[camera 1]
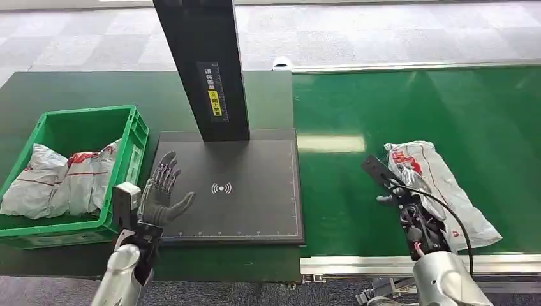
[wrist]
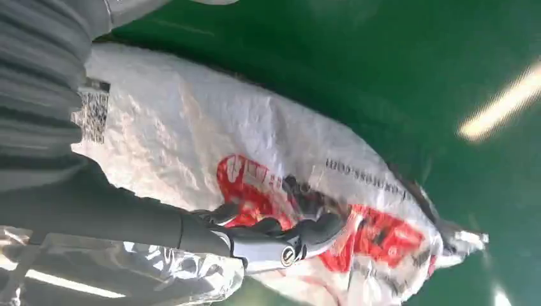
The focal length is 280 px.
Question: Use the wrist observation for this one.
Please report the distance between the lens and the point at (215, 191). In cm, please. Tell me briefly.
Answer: Around 16.9 cm.

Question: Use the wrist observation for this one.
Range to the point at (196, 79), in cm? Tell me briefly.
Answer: It's about 15.9 cm away.

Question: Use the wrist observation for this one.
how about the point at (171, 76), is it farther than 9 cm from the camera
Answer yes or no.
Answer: yes

